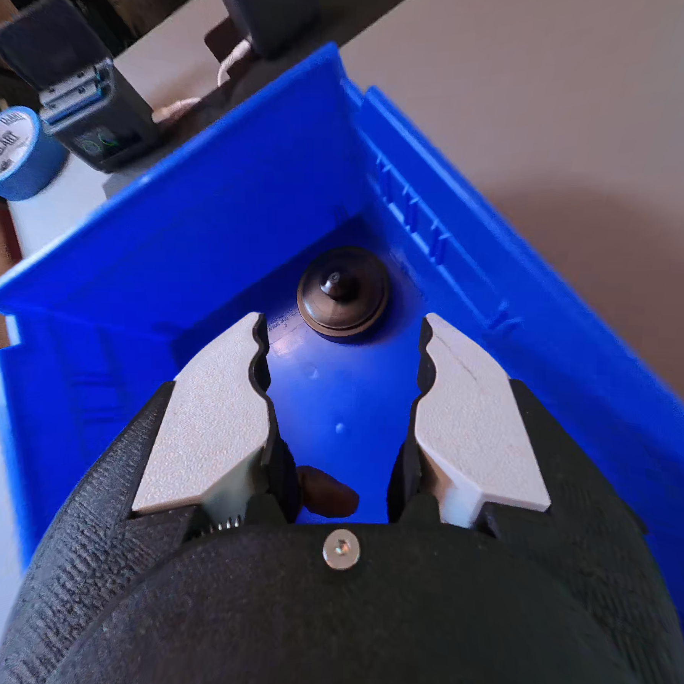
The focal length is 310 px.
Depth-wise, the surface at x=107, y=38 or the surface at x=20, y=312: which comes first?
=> the surface at x=20, y=312
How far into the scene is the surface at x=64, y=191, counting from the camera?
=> 31.4cm
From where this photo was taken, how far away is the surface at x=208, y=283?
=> 21.8cm
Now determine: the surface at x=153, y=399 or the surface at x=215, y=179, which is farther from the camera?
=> the surface at x=215, y=179
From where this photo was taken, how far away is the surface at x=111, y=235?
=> 16.0cm
